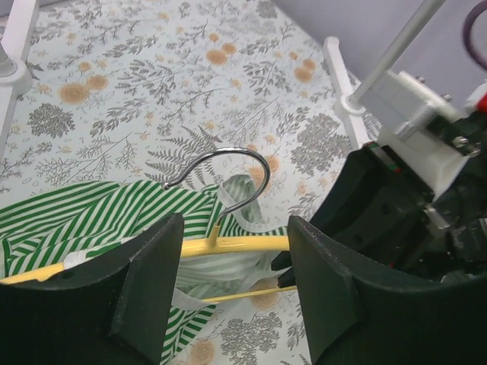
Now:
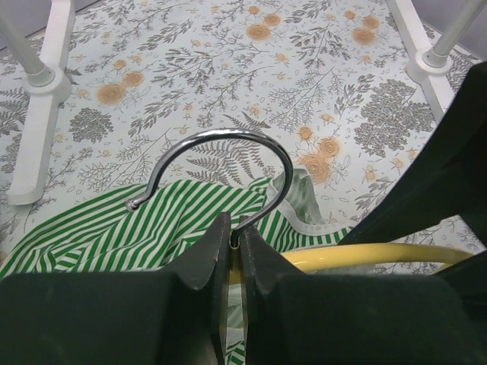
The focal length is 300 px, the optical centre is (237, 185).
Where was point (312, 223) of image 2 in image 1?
[254, 222]
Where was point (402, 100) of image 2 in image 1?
[329, 132]
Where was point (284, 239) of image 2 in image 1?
[231, 233]
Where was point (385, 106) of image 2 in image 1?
[316, 134]
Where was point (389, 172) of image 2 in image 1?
[315, 188]
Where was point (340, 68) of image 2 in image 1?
[283, 98]
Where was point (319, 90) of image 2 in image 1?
[265, 114]
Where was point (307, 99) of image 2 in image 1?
[254, 121]
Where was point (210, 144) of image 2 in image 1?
[168, 151]
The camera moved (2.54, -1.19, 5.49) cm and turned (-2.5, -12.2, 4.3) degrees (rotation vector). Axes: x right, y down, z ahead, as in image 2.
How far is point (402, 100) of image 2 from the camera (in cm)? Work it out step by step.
Same point in image 1: (329, 132)
Lens distortion: small
Without the rotation = (329, 132) rotated by (2.5, 12.2, -4.3) degrees = (401, 103)
Shift in y = 103 - 100 = 3 px, too small to triangulate
Depth by eye ~ 45.7 cm
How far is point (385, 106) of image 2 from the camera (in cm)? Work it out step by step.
Same point in image 1: (316, 134)
Lens distortion: small
Without the rotation = (316, 134) rotated by (2.5, 12.2, -4.3) degrees = (385, 107)
Shift in y = 107 - 106 = 1 px, too small to triangulate
Depth by eye ~ 45.2 cm
